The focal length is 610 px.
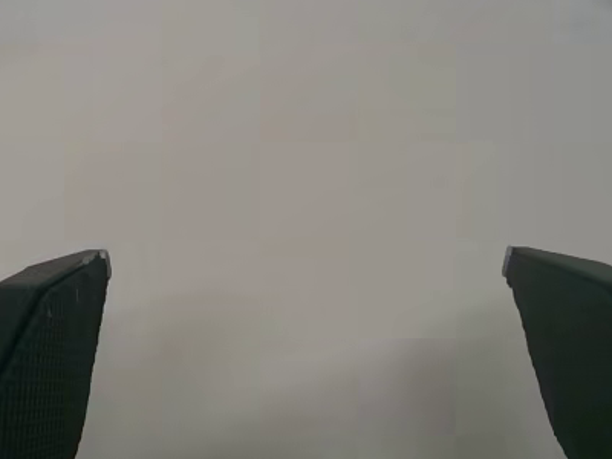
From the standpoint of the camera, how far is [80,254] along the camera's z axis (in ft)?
0.305

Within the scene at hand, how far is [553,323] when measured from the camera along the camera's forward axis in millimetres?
90

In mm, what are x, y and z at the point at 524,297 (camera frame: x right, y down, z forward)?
(34, 11, 98)

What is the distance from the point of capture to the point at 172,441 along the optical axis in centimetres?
10.0

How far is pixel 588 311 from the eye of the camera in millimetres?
81

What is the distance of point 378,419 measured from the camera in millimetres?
112

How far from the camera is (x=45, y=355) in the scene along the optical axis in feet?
0.231

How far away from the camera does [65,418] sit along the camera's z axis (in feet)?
0.247

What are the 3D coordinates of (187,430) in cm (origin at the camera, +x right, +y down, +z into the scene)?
(-2.0, 3.4, 10.2)

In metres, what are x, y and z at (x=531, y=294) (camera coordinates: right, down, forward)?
(0.035, 0.010, 0.097)

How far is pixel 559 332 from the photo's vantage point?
0.289 feet

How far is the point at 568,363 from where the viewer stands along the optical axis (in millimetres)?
85
